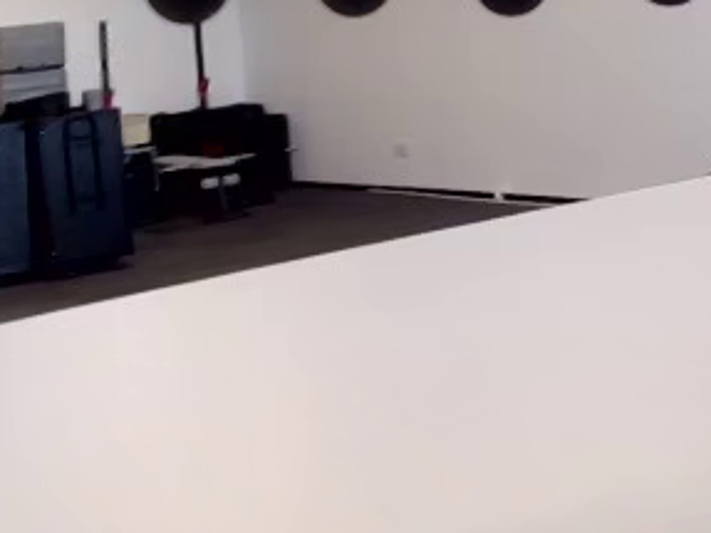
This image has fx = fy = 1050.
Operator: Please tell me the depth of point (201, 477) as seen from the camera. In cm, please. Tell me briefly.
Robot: Roughly 27.2 centimeters.
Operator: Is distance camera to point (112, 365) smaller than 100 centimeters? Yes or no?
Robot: yes
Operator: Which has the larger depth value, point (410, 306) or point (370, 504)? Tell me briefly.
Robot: Point (410, 306).
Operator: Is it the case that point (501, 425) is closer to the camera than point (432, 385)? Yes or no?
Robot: yes
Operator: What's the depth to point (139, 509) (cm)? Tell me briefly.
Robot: Depth: 25.2 centimeters.
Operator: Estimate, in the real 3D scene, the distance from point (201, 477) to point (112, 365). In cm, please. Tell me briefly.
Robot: Around 14.0 centimeters.
